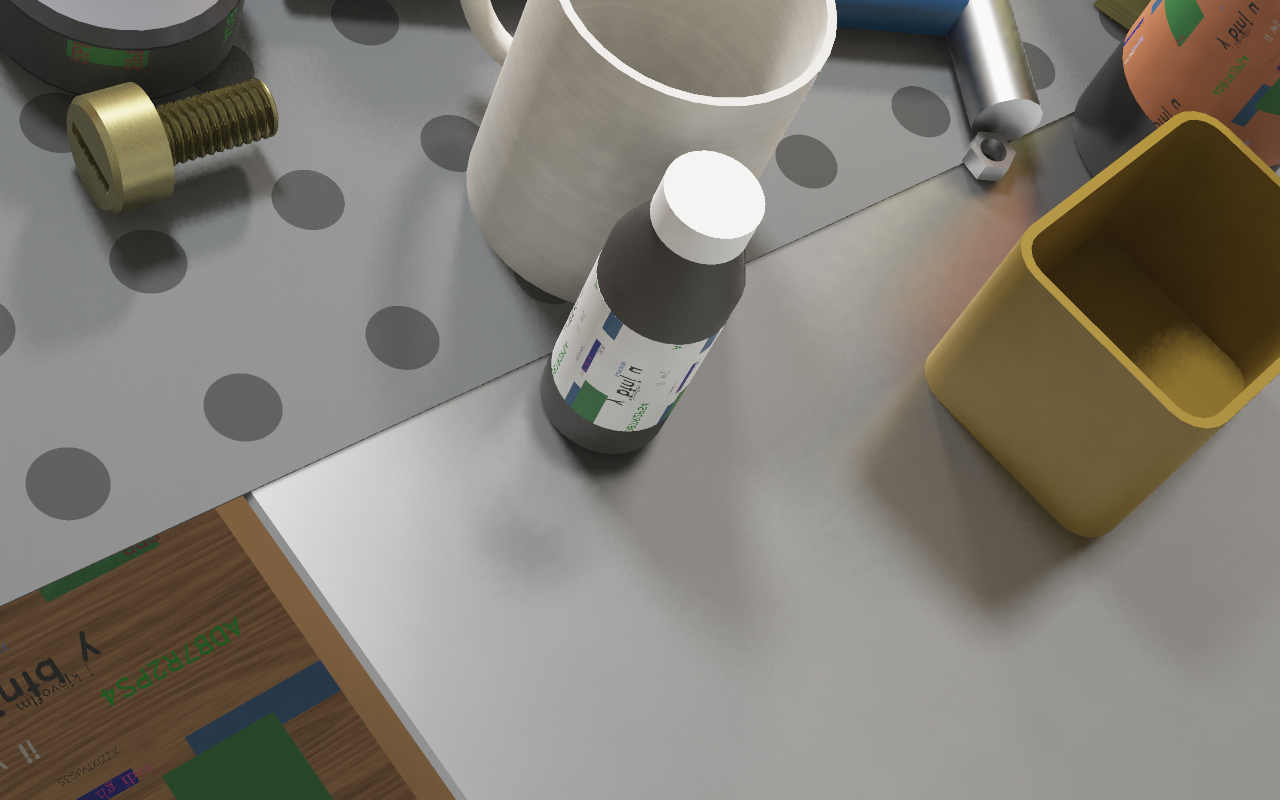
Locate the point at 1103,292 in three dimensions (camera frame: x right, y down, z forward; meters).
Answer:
(0.169, -0.039, 0.760)

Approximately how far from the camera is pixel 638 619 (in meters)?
0.640

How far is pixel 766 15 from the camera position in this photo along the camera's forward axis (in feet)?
2.207

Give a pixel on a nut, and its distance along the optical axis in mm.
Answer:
(992,148), 778 mm

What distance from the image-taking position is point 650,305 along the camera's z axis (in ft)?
1.963

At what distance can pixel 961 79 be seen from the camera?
0.781 m

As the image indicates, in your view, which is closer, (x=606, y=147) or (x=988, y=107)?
(x=606, y=147)

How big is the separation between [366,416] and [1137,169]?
280mm

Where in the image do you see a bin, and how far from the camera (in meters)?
(1155, 293), 0.768 meters

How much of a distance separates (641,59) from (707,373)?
0.371 feet

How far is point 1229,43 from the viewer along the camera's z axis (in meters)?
0.717

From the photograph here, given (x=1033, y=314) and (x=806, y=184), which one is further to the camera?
(x=806, y=184)

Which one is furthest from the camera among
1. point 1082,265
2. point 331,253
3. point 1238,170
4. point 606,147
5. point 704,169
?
point 1082,265

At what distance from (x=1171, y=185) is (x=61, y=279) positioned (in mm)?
382

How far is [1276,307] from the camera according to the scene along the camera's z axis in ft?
2.412

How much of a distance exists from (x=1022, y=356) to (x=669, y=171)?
0.157m

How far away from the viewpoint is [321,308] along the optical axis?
2.171 feet

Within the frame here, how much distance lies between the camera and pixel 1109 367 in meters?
0.652

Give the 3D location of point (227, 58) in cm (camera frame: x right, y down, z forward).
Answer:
(-13.9, -11.5, 70.0)
